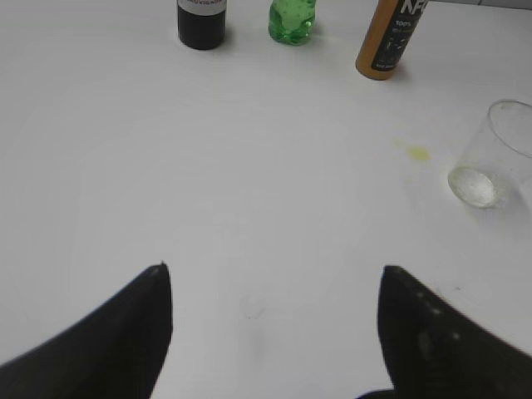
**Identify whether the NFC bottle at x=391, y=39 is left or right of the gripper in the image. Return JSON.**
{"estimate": "right"}

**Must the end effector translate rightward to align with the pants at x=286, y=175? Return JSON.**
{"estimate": null}

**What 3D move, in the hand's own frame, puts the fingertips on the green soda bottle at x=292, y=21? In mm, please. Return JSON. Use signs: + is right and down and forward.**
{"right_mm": 24, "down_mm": -88, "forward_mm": 438}

